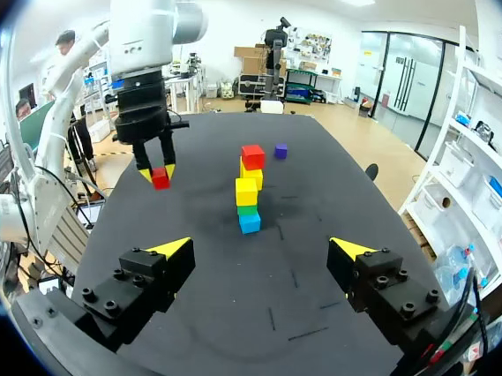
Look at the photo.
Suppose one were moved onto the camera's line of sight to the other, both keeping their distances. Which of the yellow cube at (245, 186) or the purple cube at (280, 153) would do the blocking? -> the yellow cube
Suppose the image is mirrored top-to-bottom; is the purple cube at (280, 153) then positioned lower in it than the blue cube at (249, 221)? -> yes
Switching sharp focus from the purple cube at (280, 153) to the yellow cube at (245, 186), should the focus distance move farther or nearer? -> nearer
